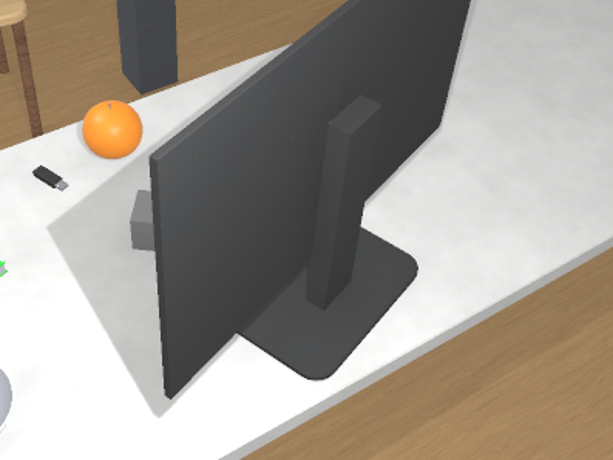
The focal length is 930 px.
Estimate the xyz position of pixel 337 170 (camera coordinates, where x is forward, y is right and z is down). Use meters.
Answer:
(0.899, 0.030, -0.058)

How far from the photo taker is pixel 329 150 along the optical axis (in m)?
0.889

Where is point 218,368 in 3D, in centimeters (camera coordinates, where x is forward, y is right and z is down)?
(100.8, -9.6, 15.0)

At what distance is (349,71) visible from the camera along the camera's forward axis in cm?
85.4

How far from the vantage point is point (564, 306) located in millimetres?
2222

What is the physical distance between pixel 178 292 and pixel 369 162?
10.45 inches

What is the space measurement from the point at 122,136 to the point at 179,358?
0.409m

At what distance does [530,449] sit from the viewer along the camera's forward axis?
1958 mm

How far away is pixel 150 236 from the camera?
1091 millimetres

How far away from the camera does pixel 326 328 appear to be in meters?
1.043

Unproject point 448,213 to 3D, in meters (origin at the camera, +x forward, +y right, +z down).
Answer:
(1.191, 0.181, -0.021)

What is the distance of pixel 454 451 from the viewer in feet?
6.366

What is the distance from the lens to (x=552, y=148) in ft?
4.228

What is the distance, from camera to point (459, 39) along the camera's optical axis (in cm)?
107.2
